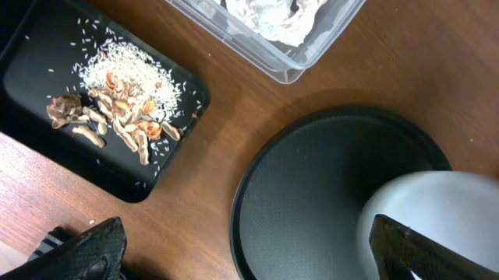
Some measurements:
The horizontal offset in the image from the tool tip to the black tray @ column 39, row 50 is 28 cm to the left.
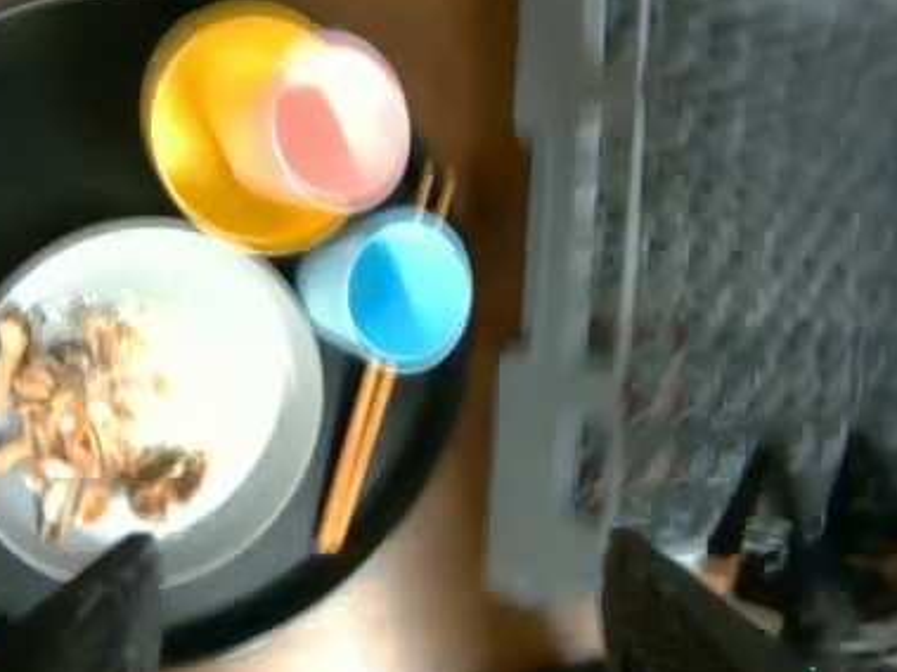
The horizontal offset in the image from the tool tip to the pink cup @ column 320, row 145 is 3 cm to the left.
